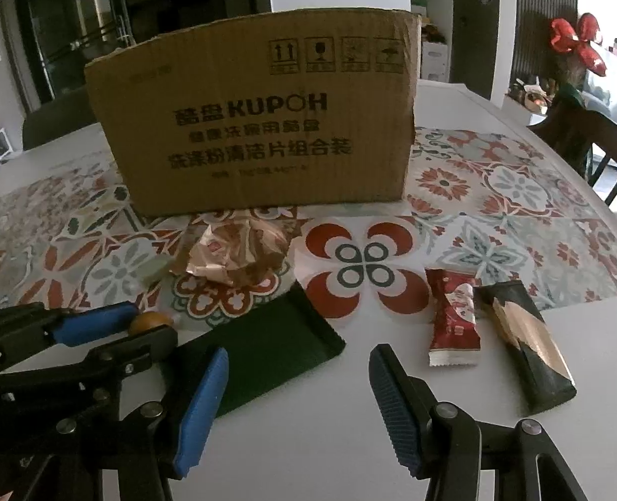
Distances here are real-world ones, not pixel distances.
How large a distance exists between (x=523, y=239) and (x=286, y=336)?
0.661 ft

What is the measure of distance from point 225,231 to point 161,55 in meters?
0.124

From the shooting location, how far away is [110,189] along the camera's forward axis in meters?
0.310

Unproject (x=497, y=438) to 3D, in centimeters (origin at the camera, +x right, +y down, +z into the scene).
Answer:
(5.0, 4.8, 5.8)

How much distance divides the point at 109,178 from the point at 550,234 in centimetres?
49.4

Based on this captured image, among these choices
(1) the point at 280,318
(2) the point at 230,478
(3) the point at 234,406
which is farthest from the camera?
(1) the point at 280,318

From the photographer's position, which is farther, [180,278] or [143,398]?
[180,278]

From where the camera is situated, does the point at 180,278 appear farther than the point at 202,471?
Yes

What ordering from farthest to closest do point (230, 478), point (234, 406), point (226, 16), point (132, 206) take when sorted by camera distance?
1. point (226, 16)
2. point (132, 206)
3. point (234, 406)
4. point (230, 478)

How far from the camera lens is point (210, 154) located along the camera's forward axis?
0.208m

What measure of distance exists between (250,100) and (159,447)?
189 mm

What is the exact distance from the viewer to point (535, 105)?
59.47 inches

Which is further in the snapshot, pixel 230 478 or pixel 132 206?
pixel 132 206

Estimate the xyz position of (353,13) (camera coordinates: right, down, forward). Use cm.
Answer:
(2.7, -13.8, 13.9)

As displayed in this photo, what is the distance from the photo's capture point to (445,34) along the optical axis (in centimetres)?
255.6

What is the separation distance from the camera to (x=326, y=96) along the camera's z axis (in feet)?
0.587

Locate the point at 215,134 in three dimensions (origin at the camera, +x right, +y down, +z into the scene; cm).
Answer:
(-6.4, -8.1, 19.7)

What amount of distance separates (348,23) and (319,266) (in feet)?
0.507

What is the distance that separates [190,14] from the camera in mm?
1160

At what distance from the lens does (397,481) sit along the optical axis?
0.342 feet

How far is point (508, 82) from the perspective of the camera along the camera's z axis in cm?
179.8

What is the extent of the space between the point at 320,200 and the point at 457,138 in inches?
9.10

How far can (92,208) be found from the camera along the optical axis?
28.6 centimetres
